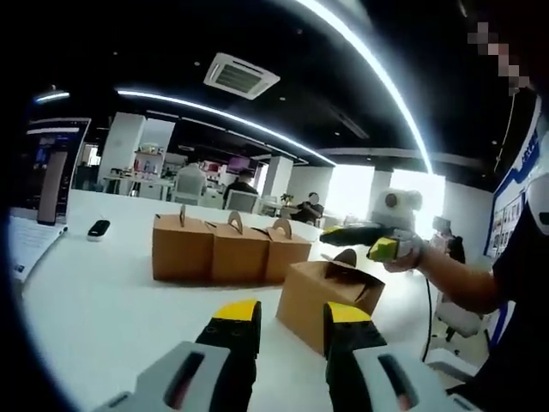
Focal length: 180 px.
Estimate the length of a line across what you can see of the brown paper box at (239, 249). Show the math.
True span ≈ 12.3 cm
Edges: (236, 212), (242, 282)
Apparent span = √((242 − 236)² + (282 − 212)²) = 70 px
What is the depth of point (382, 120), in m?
2.478
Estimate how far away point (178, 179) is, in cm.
228.2
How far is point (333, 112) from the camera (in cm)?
271.5
